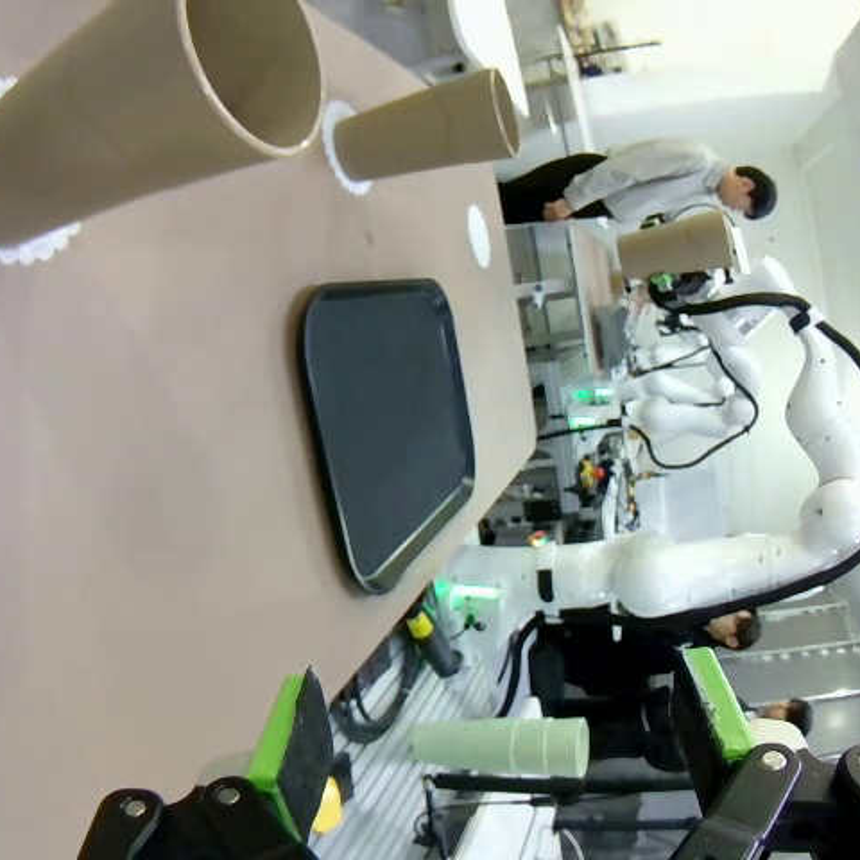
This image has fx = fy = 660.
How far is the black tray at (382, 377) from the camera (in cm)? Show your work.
Real span ≈ 26.0 cm
Edges: (365, 284), (413, 556)
Span in the image = √((413 - 365)² + (556 - 284)²) = 276 px
Depth = focal length × real span / span in the image = 660 × 26.0 / 276 = 62.2 cm
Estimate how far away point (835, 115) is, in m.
3.218
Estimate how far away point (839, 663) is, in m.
3.786
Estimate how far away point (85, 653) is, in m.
0.268
